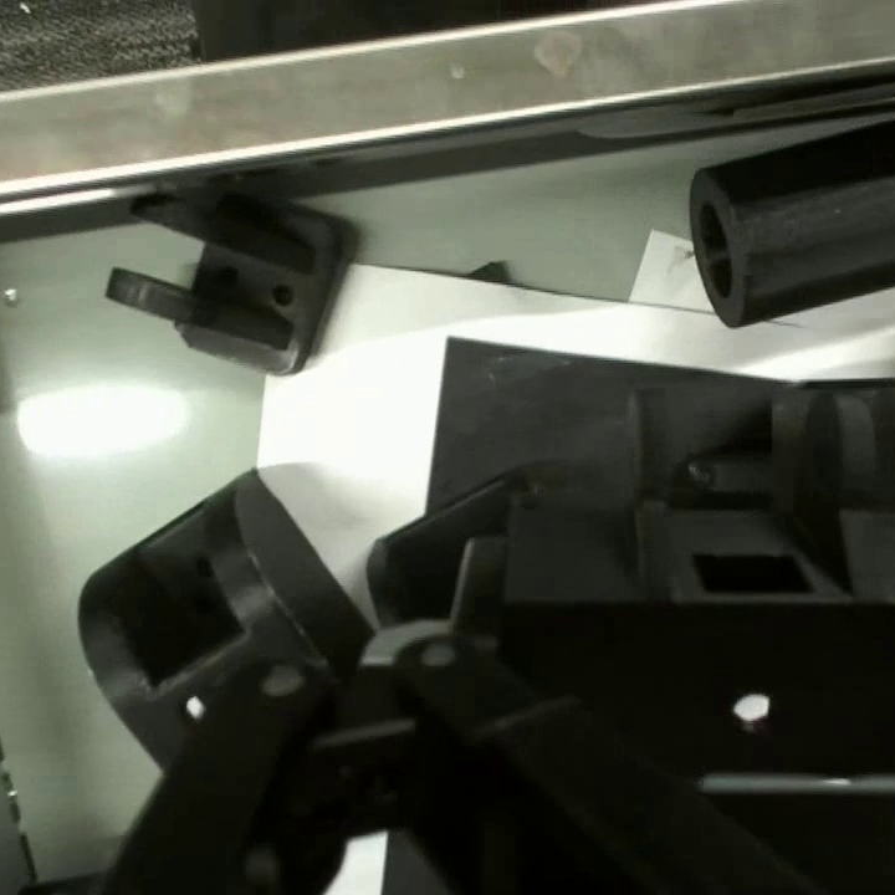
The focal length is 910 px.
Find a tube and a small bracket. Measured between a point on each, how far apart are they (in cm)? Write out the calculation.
Tube: pixel (879, 218), depth ≈ 21.1 cm
Small bracket: pixel (256, 286), depth ≈ 22.4 cm
Gap across the image ≈ 14.9 cm
Depth gap = 22.4 − 21.1 = 1.3 cm
Straight-line distance = √(gap across the image² + depth gap²) = √(14.9² + 1.3²) = 15.0 cm
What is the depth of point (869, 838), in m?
0.089
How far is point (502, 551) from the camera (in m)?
0.149
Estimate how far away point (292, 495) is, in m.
0.243
